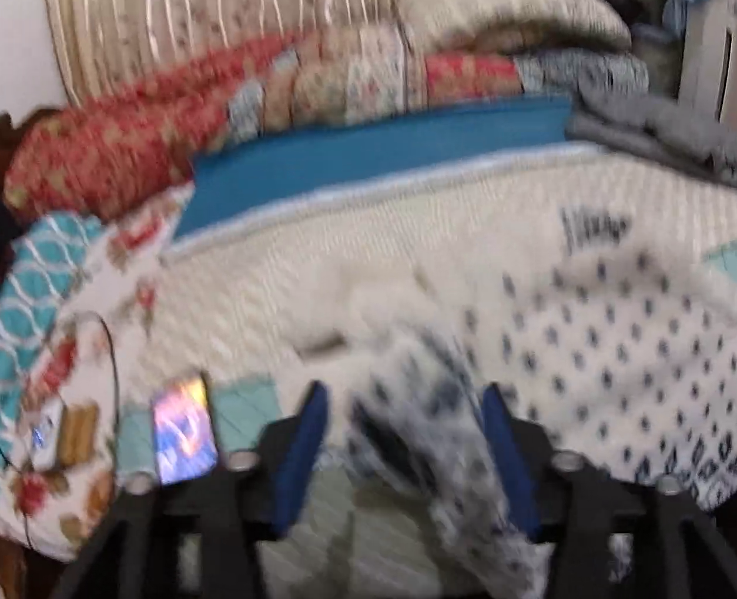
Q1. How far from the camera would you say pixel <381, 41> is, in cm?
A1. 92cm

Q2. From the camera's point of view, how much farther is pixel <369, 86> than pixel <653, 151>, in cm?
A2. 24cm

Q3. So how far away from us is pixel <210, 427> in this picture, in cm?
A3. 29cm

